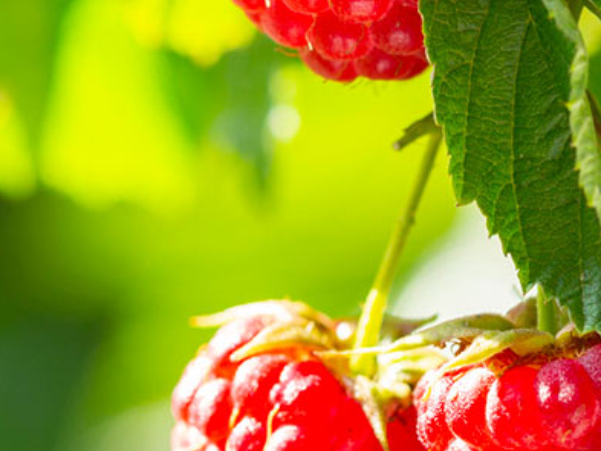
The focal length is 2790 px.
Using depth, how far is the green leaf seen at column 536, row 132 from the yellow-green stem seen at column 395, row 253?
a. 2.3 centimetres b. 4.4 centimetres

a

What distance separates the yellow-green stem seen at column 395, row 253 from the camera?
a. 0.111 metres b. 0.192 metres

b

